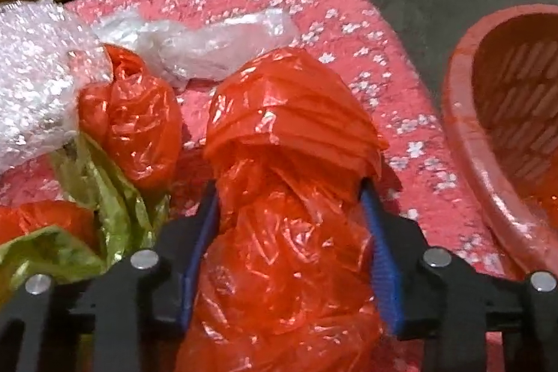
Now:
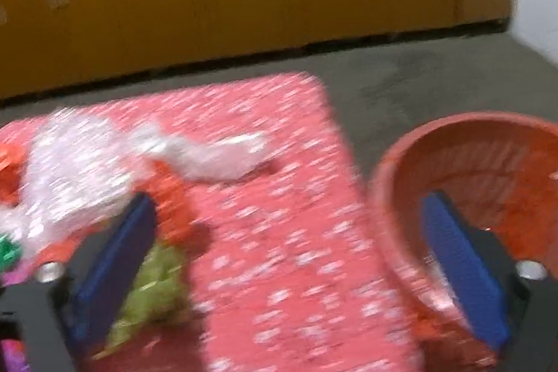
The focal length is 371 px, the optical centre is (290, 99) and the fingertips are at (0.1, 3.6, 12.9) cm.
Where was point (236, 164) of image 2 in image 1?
[249, 53]
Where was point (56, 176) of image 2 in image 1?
out of view
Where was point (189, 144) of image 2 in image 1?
[180, 31]
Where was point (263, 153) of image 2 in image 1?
[286, 38]
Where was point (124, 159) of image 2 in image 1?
[69, 55]
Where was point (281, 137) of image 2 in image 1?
[309, 19]
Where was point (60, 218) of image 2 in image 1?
out of view
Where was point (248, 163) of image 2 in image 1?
[267, 51]
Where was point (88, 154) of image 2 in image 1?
[22, 54]
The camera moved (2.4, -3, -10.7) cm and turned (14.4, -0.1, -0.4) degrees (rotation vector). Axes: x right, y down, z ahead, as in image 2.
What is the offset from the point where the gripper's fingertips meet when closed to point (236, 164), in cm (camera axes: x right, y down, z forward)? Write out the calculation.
Same point in image 1: (249, 53)
Lens distortion: small
Corrected for the turn = (249, 53) rotated by (-14.4, 0.1, 0.4) degrees = (250, 146)
Parallax in y = 146 - 164 = -18 px
Pixels from centre = 146 - 99 = 47 px
Depth = (focal length * move down - pixels from centre * move ahead) / parallax = (371 * (-3) - 47 * (-10.7)) / (-18) = (-1113 - (-502.9)) / (-18) = -610.1 / (-18) = 33.9 cm
Right of the camera = (x - centre x) * depth / focal length = (236 - 290) * 33.9 / 371 = -4.9 cm
Down from the camera = (y - centre y) * depth / focal length = (164 - 99) * 33.9 / 371 = 5.9 cm
From the fingertips = (right, down, depth) - fingertips = (-4.9, 5.9, 33.9) - (0.1, 3.6, 12.9) = (-5.0, 2.3, 21.0) cm
Would the fingertips close on that exact spot? no
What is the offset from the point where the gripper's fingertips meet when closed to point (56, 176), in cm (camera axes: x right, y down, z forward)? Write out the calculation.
Same point in image 1: out of view, so can't triangulate
Depth ≈ 24.0 cm
Right of the camera ≈ -18.1 cm
Down from the camera ≈ 5.9 cm
From the fingertips = (right, down, depth) - fingertips = (-18.1, 5.9, 24.0) - (0.1, 3.6, 12.9) = (-18.2, 2.3, 11.1) cm
Would the fingertips close on that exact spot? no
